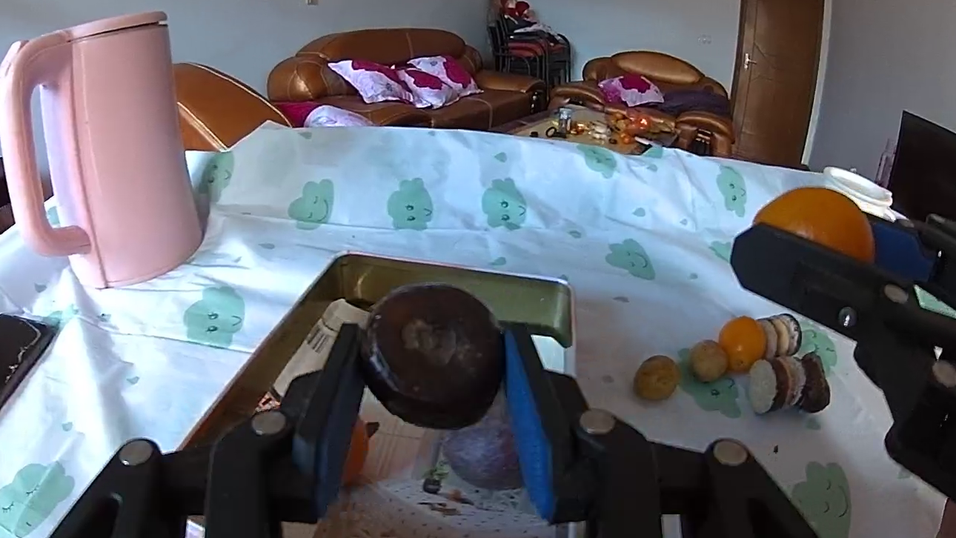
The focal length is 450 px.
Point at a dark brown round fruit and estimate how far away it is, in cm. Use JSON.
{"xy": [431, 339], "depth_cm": 10.7}
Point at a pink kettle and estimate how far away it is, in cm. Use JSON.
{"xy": [106, 78], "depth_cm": 25.8}
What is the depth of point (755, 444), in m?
0.186
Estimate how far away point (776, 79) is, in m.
3.235
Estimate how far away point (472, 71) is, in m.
3.627
